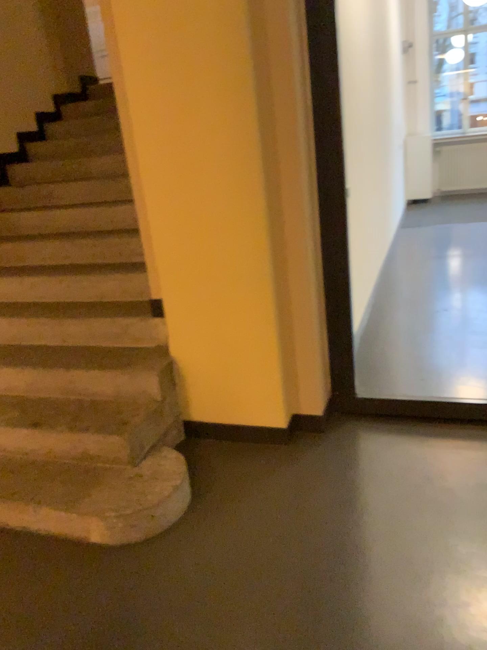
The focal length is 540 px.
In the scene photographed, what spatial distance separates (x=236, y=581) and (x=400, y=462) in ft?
3.03

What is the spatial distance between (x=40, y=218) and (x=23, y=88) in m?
1.55

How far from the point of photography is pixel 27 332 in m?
2.99

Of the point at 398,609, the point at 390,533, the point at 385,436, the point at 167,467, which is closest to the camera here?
the point at 398,609

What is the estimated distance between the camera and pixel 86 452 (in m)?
2.39

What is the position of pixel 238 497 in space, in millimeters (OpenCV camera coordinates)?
(-16, 744, 2256)

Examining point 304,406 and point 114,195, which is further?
point 114,195

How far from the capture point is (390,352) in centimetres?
343

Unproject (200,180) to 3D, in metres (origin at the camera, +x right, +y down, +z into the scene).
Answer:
(-0.18, -0.58, 2.30)

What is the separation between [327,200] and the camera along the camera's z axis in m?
2.46

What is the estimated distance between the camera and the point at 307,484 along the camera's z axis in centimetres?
228

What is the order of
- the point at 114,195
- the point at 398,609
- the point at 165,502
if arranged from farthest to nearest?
the point at 114,195, the point at 165,502, the point at 398,609

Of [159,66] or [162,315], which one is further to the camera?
[162,315]

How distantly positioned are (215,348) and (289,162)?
90cm

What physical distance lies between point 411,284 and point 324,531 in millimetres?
3137

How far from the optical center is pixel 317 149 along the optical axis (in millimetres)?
2375

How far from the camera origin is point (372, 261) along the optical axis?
15.2 feet

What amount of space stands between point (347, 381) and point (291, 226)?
910mm

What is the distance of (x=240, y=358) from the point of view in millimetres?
2527

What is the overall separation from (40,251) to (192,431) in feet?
5.51

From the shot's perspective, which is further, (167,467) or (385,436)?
(385,436)

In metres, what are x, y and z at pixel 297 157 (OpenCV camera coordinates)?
(0.23, -0.66, 2.26)

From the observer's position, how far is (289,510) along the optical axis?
215cm
